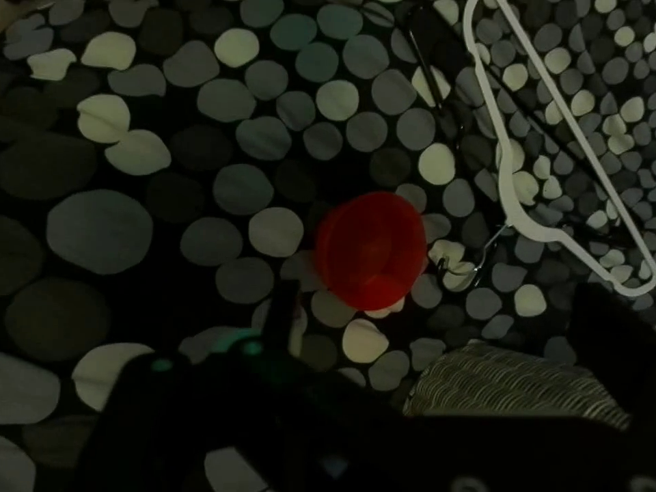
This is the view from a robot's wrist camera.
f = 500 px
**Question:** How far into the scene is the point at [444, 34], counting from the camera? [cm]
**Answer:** Its depth is about 51.6 cm.

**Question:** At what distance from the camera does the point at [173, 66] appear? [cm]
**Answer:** The point at [173, 66] sits about 50.3 cm away.

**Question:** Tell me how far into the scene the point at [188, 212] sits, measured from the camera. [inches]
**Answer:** The camera is 18.8 in from the point at [188, 212].

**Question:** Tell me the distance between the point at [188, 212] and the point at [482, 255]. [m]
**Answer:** 0.324 m

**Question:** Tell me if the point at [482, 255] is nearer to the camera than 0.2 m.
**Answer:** no

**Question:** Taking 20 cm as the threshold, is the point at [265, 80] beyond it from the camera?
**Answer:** yes

